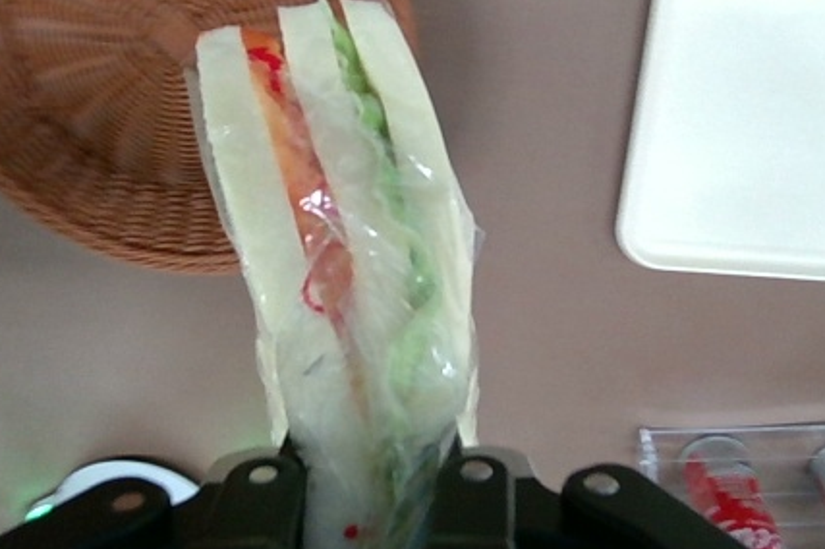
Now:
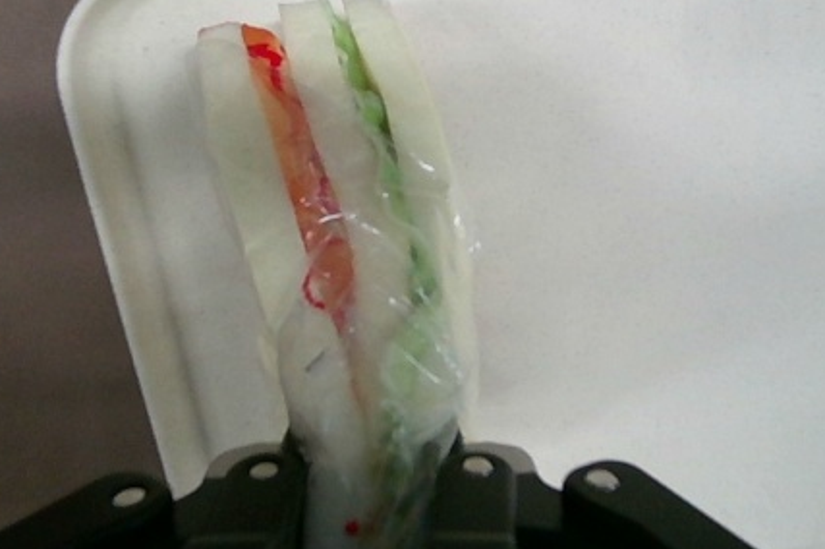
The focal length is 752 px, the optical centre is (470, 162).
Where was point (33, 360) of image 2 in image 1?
[582, 51]
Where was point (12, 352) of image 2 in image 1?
[574, 44]
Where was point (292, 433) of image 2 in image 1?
on the gripper
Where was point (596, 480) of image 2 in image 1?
on the gripper
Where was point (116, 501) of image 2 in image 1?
on the gripper
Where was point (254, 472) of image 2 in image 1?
on the gripper
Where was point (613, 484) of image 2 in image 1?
on the gripper
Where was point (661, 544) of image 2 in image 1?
on the gripper
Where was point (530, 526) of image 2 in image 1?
on the gripper
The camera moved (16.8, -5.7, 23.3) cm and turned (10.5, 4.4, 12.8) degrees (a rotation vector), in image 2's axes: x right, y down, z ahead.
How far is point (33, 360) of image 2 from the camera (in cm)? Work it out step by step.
Match in image 1: (582, 51)
Lens distortion: small
With the camera's turn undone = (582, 51) rotated by (-10.5, -4.4, -12.8) degrees = (511, 174)
Shift in x = 511 − 33 = 478 px
Pixels from centre = 511 − 470 = 41 px
Depth = (focal length × move right − pixels from centre × move ahead) / shift = (752 × 16.8 − 41 × 23.3) / 478 = (12633.6 − 955.3) / 478 = 11678.3 / 478 = 24.4 cm
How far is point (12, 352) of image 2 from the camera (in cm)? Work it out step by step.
Match in image 1: (574, 44)
Lens distortion: small
With the camera's turn undone = (574, 44) rotated by (-10.5, -4.4, -12.8) degrees = (502, 169)
Shift in x = 502 − 12 = 490 px
Pixels from centre = 502 − 470 = 32 px
Depth = (focal length × move right − pixels from centre × move ahead) / shift = (752 × 16.8 − 32 × 23.3) / 490 = (12633.6 − 745.6) / 490 = 11888 / 490 = 24.3 cm
